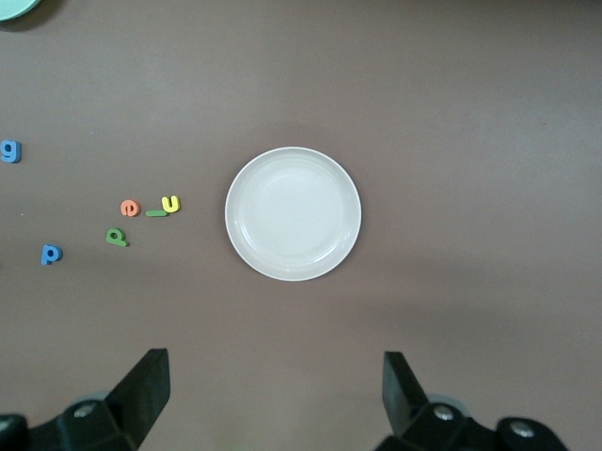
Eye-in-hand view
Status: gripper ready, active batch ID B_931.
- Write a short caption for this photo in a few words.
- White plate and colorful letters on table
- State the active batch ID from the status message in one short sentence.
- The active batch ID is B_931.
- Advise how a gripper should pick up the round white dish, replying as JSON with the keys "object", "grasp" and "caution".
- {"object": "white plate", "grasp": "pinch the rim from one side", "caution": "keep it level and grip gently to avoid slipping or chipping"}
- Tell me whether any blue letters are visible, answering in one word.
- Yes
- How far should the end effector advance along its axis to be level with the beige plate at pixel x=292, y=213? (in m)
- about 0.397 m
